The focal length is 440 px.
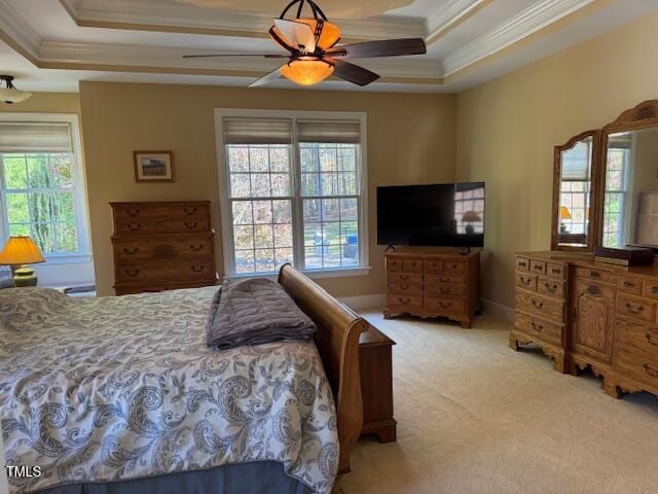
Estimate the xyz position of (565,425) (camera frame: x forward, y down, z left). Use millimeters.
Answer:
(2721, 1115, -1481)

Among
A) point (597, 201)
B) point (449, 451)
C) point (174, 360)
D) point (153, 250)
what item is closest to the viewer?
point (174, 360)

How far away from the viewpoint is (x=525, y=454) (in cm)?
243

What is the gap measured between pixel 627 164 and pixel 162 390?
11.7 feet

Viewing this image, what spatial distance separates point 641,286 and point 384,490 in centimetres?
210

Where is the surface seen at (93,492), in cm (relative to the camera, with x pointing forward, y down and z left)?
(183, 103, 99)

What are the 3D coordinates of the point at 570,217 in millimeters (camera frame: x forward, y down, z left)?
(3850, -259, -2132)

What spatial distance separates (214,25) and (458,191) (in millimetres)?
2901

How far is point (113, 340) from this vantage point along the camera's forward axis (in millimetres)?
2336

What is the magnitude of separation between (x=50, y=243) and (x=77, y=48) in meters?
2.75

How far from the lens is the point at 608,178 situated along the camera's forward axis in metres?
3.50

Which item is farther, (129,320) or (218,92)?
(218,92)

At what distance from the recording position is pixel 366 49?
8.74 ft

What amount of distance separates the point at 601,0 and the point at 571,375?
274 centimetres

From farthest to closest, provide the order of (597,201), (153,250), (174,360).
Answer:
(153,250), (597,201), (174,360)

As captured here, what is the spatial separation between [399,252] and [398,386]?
1933mm

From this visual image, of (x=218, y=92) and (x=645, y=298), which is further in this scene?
(x=218, y=92)

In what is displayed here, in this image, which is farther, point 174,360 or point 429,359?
point 429,359

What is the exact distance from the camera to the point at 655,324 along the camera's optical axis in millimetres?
2742

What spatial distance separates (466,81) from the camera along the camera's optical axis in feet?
16.2

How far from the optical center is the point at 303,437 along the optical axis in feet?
6.45

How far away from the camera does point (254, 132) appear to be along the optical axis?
4977 mm

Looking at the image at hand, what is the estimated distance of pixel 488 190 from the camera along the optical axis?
16.6 feet
